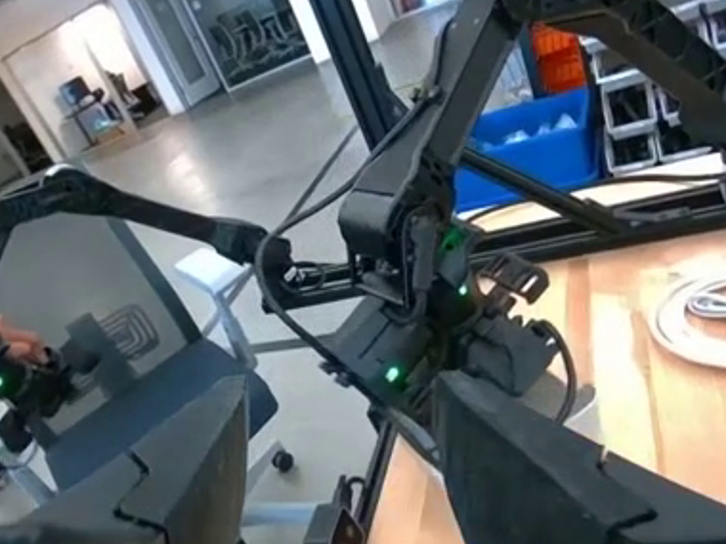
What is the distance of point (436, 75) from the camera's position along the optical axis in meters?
0.47

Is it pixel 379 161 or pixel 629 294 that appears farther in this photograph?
pixel 629 294

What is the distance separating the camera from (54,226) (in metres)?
1.40

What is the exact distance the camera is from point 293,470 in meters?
1.88

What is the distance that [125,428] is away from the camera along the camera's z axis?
1378mm

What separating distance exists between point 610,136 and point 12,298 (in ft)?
6.59

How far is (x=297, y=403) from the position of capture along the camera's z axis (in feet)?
7.15

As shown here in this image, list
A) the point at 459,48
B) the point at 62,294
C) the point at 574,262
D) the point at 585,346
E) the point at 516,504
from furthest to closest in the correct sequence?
1. the point at 62,294
2. the point at 574,262
3. the point at 585,346
4. the point at 459,48
5. the point at 516,504

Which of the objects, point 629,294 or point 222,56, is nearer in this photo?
point 629,294

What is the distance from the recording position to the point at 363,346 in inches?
18.54

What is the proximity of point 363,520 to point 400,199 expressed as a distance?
296 millimetres

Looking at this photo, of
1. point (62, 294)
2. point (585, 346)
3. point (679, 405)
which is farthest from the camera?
point (62, 294)

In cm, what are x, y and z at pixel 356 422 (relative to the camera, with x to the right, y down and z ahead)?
(-2.7, 48.5, 197.7)

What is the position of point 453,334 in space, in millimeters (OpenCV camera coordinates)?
(71, 51, 511)

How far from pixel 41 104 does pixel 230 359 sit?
17.736ft

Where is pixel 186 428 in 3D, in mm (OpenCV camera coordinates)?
(-23, 21, 78)

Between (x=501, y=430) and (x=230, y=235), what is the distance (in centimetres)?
83.0

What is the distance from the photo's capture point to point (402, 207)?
44.7 centimetres

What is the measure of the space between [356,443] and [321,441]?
0.404 feet

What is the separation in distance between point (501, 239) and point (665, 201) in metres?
0.19

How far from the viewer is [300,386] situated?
2.27 metres

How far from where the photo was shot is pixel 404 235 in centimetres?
45.2

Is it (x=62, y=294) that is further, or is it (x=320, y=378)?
(x=320, y=378)
